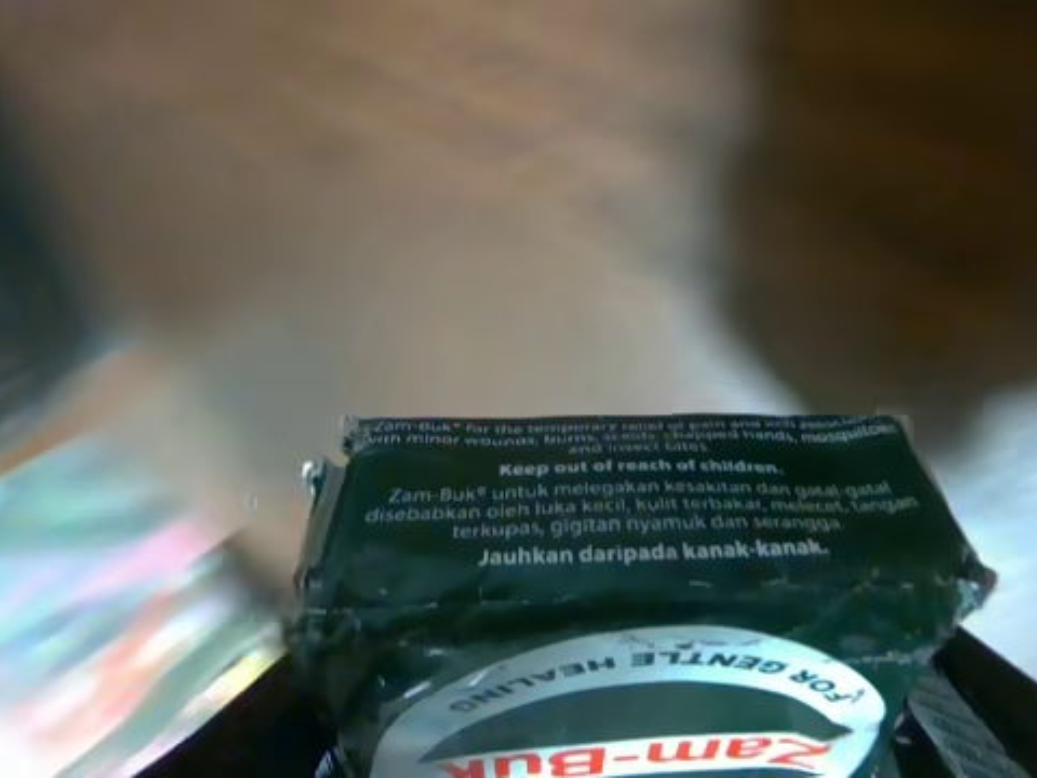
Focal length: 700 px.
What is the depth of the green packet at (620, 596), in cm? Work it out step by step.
Real size: about 6.0 cm
Opposite edges: (299, 598), (986, 594)
Apparent size = sqrt((986 - 299)^2 + (598 - 594)^2) = 687 px
Distance from the camera = focal length * real size / apparent size = 700 * 6.0 / 687 = 6.1 cm
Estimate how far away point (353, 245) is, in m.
0.174
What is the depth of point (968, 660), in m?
0.068
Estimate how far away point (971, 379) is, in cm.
9.7
